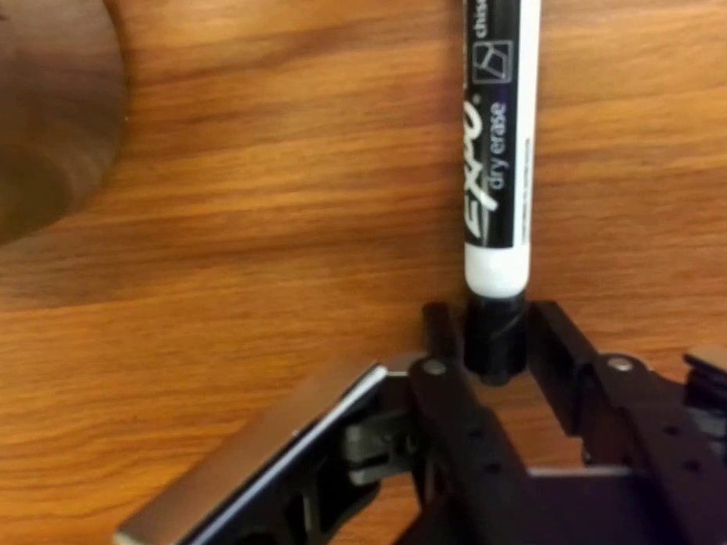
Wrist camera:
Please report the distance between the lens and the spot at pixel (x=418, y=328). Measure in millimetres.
Looks like 178 millimetres.

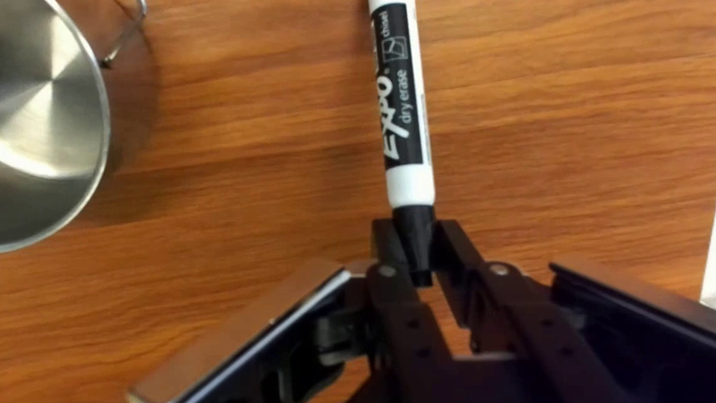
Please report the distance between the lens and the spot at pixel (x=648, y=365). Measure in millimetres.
Looks like 111 millimetres.

